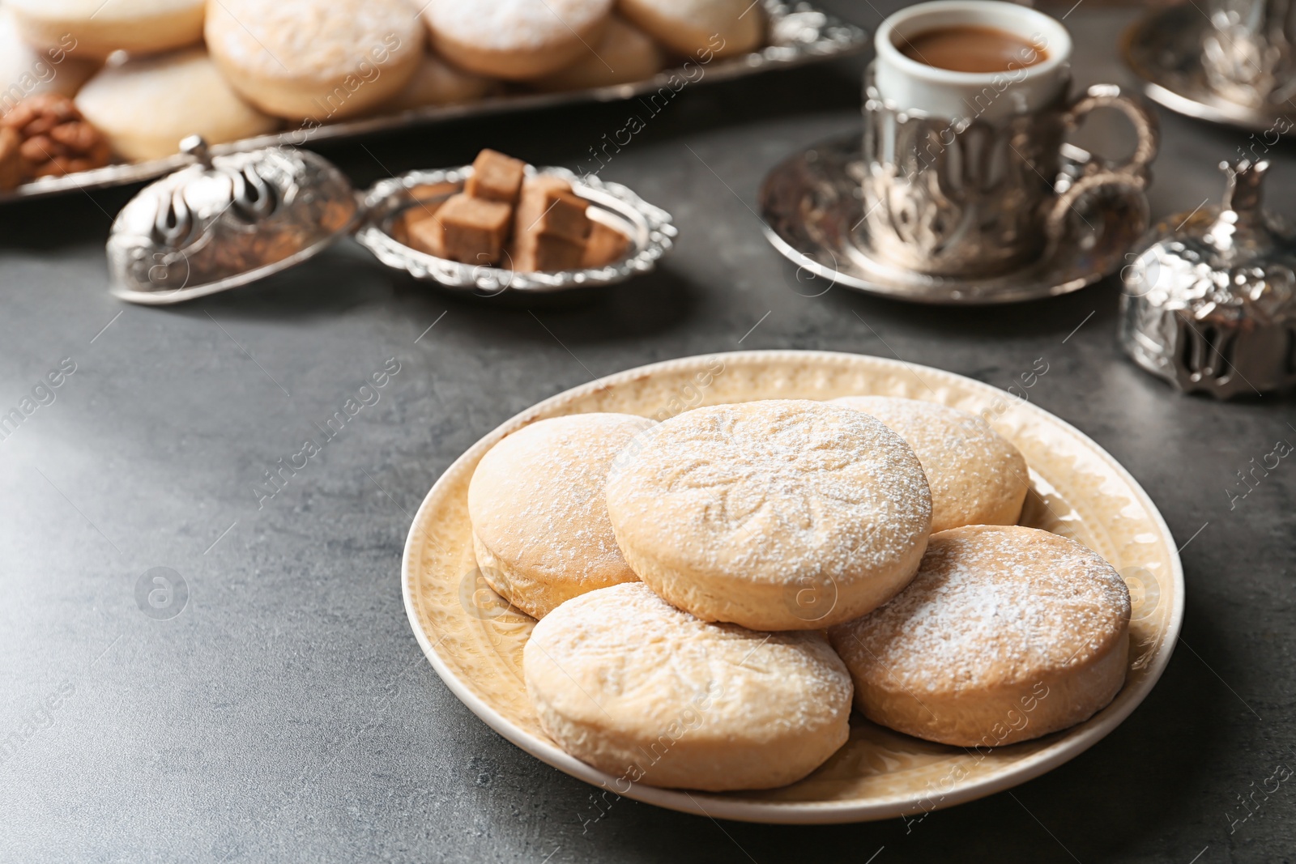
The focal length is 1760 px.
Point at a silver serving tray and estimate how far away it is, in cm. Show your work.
Location: (498, 278)
Endpoints: (355, 232), (674, 237)
Span in pixels = sqrt((674 - 355)^2 + (237 - 232)^2) = 319 px
Real span ≈ 10.9 cm
Depth = focal length * real span / span in pixels = 1760 * 10.9 / 319 = 60.1 cm
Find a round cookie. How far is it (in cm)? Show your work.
Location: (684, 695)
Endpoints: (522, 663), (846, 725)
Span in pixels = sqrt((846 - 522)^2 + (725 - 663)^2) = 330 px
Real span ≈ 7.5 cm
Depth = focal length * real span / span in pixels = 1760 * 7.5 / 330 = 40.0 cm
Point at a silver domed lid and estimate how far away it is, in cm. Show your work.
Location: (227, 222)
Endpoints: (108, 263), (349, 183)
Span in pixels = sqrt((349 - 108)^2 + (263 - 183)^2) = 254 px
Real span ≈ 8.5 cm
Depth = focal length * real span / span in pixels = 1760 * 8.5 / 254 = 58.9 cm
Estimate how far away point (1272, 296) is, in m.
0.52
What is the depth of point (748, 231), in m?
0.64
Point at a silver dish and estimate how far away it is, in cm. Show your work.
Location: (846, 261)
Endpoints: (761, 214), (1127, 248)
Span in pixels = sqrt((1127 - 761)^2 + (248 - 214)^2) = 368 px
Real span ≈ 12.7 cm
Depth = focal length * real span / span in pixels = 1760 * 12.7 / 368 = 60.7 cm
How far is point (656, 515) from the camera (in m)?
0.41
